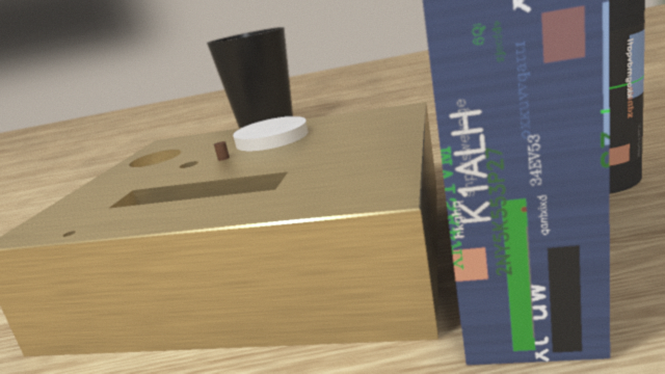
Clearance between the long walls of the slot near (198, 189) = 22 mm
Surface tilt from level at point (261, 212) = 0°
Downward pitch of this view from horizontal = 20°
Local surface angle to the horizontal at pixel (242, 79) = 84°
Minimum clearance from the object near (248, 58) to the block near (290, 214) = 148 mm
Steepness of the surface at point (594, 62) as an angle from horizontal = 90°
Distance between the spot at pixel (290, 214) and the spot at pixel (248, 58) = 322 mm
